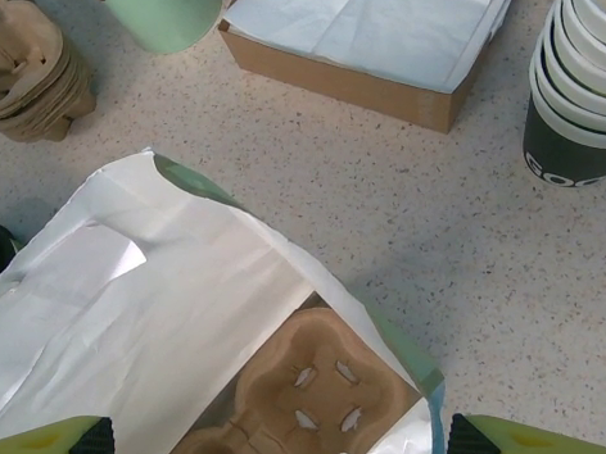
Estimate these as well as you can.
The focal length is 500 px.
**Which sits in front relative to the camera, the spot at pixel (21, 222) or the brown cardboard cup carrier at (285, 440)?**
The brown cardboard cup carrier at (285, 440).

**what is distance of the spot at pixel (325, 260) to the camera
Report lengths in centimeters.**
40.7 centimeters.

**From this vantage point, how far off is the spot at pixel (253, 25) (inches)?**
17.0 inches.

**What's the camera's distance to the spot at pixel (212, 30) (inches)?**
19.9 inches.

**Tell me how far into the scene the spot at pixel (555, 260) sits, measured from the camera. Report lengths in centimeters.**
37.0 centimeters.

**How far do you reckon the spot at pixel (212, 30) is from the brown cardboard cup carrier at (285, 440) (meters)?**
0.390 meters.

